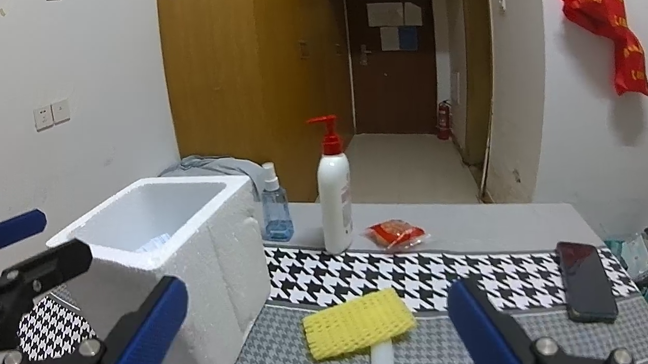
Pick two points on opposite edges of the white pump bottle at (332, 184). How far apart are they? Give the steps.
Real size ≈ 4.7 cm
Edges: (317, 186), (350, 182)
Size in pixels = √((350 − 317)² + (186 − 182)²) = 33 px
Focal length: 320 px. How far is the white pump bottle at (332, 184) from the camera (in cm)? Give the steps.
Depth = focal length × real size ÷ size in pixels = 320 × 4.7 ÷ 33 = 45.6 cm
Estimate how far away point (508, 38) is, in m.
1.366
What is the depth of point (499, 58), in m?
1.552
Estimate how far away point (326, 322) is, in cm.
32.3
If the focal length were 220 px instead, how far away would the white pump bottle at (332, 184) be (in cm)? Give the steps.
Depth = focal length × real size ÷ size in pixels = 220 × 4.7 ÷ 33 = 31.3 cm
